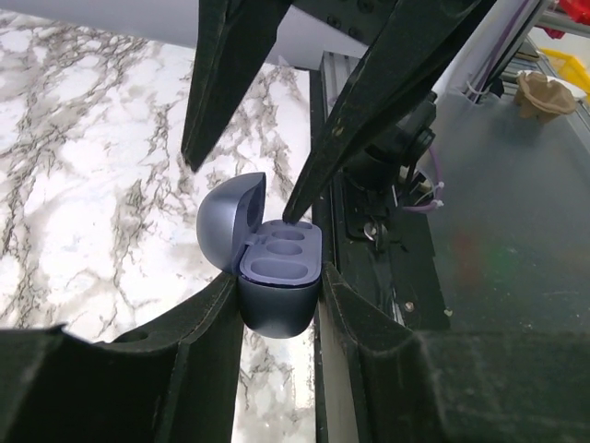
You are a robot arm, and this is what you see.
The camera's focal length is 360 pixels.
i need the depth for pixel [454, 192]
(A) 524mm
(B) 323mm
-> (A) 524mm
Which of pixel [354, 226] and pixel [77, 329] is at the front, depth-wise?
(A) pixel [354, 226]
(B) pixel [77, 329]
-> (B) pixel [77, 329]
How far away from the viewer does pixel [470, 230] sit?
(A) 486mm
(B) 275mm
(C) 861mm
(D) 1525mm
-> (A) 486mm
Pixel [385, 369] is how far from the camera?
(A) 45mm
(B) 91mm
-> (A) 45mm
Give me the range from the camera to pixel [342, 203].
(A) 467mm
(B) 1013mm
-> (A) 467mm
please estimate depth for pixel [566, 273]
(A) 239mm
(B) 480mm
(C) 1936mm
(D) 964mm
-> (B) 480mm
